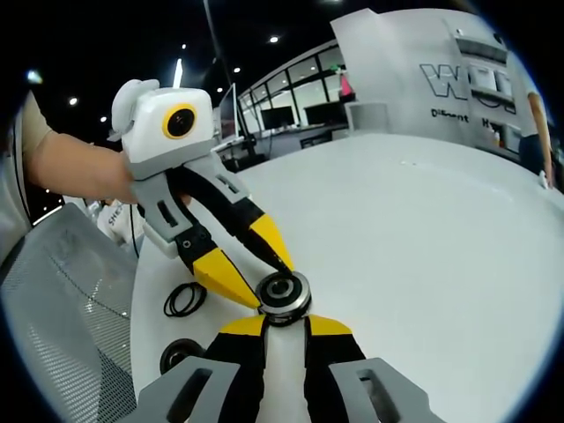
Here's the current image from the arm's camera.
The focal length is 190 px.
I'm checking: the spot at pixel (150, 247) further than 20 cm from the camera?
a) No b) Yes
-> b) Yes
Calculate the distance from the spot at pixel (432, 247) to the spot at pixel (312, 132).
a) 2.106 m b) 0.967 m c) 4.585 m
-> a) 2.106 m
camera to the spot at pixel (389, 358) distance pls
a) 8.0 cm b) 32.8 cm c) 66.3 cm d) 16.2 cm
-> a) 8.0 cm
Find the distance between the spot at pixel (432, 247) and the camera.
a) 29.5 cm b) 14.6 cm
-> b) 14.6 cm
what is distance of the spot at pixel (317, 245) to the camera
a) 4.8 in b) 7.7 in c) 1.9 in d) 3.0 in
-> b) 7.7 in
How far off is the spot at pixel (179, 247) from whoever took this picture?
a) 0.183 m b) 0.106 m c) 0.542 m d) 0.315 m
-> b) 0.106 m
